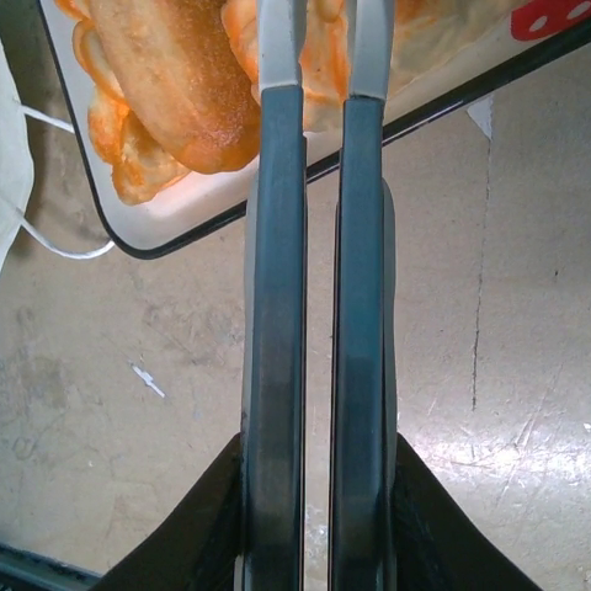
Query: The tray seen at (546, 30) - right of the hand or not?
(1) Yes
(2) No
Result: 1
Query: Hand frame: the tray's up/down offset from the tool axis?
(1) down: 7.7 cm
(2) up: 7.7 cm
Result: 2
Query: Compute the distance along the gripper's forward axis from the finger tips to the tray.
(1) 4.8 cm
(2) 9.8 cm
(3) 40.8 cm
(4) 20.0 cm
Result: 2
